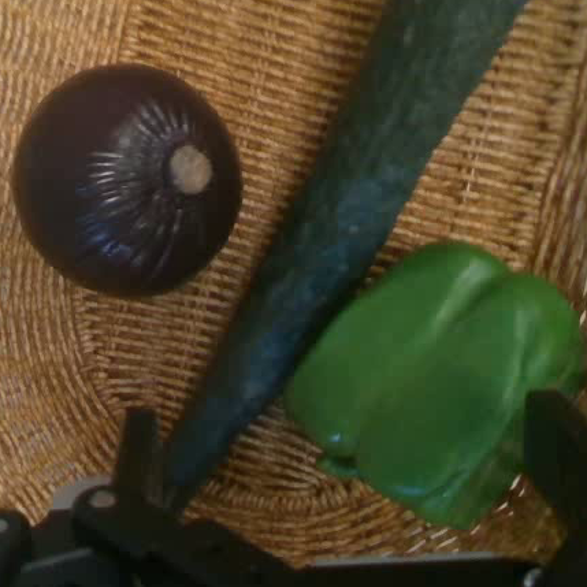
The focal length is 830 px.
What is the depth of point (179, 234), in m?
0.279
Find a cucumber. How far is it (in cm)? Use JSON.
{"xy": [363, 192], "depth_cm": 26.9}
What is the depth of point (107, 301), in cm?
33.9
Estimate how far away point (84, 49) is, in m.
0.325
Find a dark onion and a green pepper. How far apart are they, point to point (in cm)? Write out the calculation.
Dark onion: at (126, 178), depth ≈ 26.8 cm
Green pepper: at (437, 379), depth ≈ 24.4 cm
Gap in the image plane ≈ 11.2 cm
Depth gap = 26.8 - 24.4 = 2.4 cm
Straight-line distance = √(gap in the image plane² + depth gap²) = √(11.2² + 2.4²) = 11.5 cm
